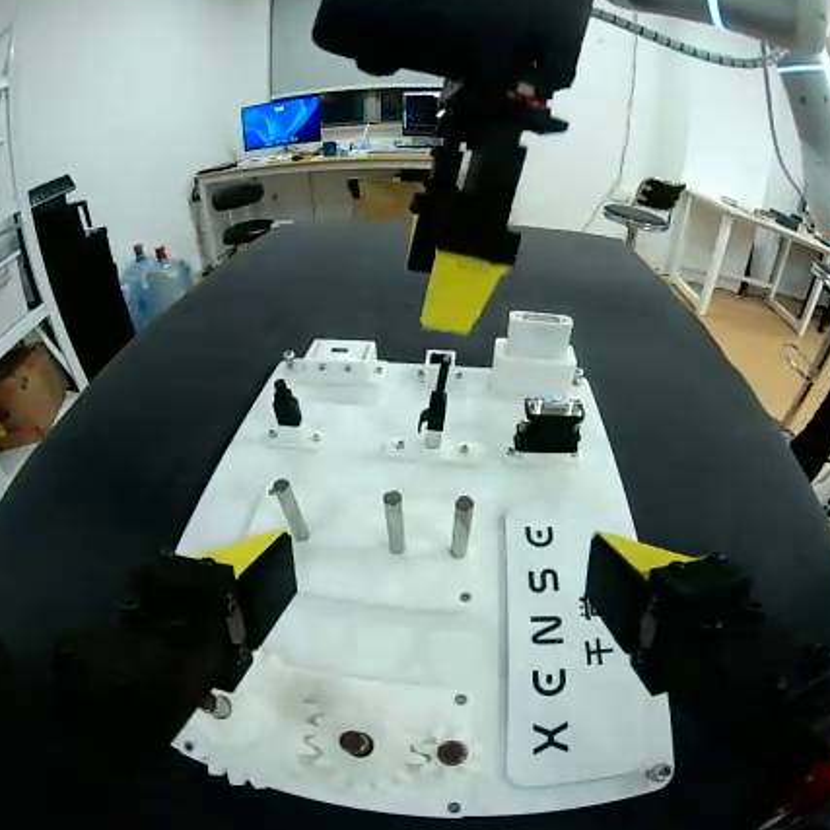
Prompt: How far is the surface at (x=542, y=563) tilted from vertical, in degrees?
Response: 88°

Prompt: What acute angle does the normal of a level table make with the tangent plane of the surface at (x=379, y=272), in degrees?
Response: 90°

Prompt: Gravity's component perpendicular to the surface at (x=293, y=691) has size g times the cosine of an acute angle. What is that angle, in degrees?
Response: 33°

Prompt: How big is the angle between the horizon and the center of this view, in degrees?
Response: 41°

